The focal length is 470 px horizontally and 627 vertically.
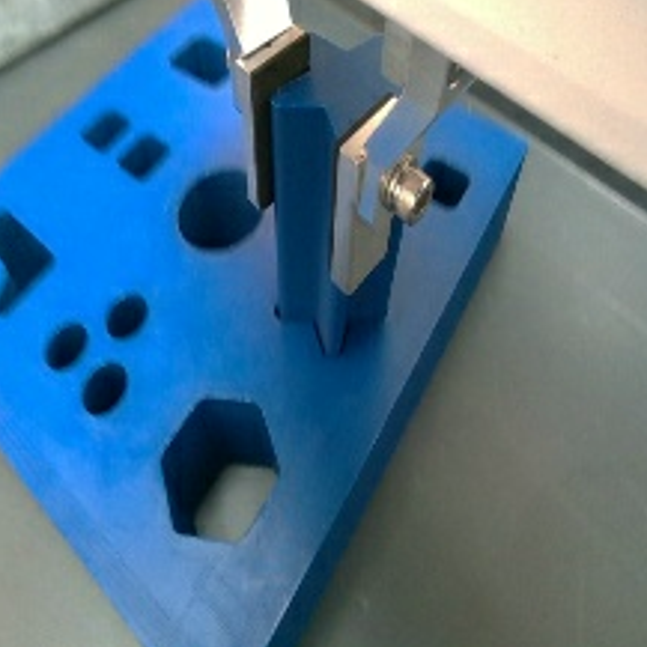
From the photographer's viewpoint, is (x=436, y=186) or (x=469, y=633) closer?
(x=469, y=633)

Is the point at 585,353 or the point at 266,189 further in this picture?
the point at 585,353

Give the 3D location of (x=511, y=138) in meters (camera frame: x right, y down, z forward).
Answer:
(0.094, -0.070, 0.237)

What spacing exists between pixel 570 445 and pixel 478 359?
4.9cm

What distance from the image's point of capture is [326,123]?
13.1 centimetres

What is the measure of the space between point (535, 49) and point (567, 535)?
0.602ft

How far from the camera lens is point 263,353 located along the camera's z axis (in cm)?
18.6

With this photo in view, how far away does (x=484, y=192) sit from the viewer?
22.1 cm

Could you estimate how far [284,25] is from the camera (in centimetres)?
13.2

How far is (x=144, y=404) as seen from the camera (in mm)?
177

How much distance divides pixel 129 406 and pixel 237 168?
0.11 meters

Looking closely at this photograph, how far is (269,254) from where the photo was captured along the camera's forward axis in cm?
20.8

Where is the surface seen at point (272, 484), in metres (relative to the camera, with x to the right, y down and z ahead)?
(-0.023, 0.055, 0.213)

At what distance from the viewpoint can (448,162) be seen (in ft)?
0.76

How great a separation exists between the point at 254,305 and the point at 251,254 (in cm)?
2.1

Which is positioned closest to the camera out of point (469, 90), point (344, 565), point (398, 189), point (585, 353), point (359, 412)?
point (398, 189)

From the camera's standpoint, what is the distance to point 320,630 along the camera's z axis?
0.617 feet

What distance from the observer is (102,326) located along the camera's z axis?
19.4cm

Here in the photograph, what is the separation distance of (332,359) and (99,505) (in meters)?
0.09

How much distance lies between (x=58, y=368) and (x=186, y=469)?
66mm

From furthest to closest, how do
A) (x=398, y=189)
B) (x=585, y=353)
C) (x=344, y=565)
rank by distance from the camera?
1. (x=585, y=353)
2. (x=344, y=565)
3. (x=398, y=189)

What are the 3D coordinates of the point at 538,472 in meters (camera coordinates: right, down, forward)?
(0.095, 0.050, 0.214)

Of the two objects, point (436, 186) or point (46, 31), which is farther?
point (46, 31)
